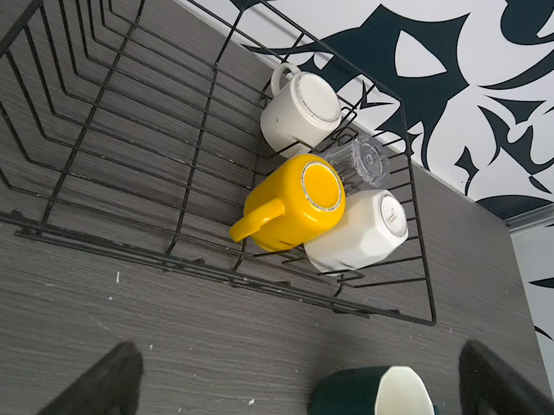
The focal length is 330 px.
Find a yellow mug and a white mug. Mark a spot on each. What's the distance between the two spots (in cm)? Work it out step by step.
Yellow mug: at (295, 204), depth ≈ 30.6 cm
White mug: at (302, 112), depth ≈ 39.4 cm
Difference across the image ≈ 9.7 cm
Depth difference = 39.4 − 30.6 = 8.8 cm
Total distance = √(difference across the image² + depth difference²) = √(9.7² + 8.8²) = 13.1 cm
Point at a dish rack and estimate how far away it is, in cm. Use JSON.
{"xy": [96, 141], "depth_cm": 33.5}
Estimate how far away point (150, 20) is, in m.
0.45
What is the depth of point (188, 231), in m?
0.35
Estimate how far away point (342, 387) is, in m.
0.33
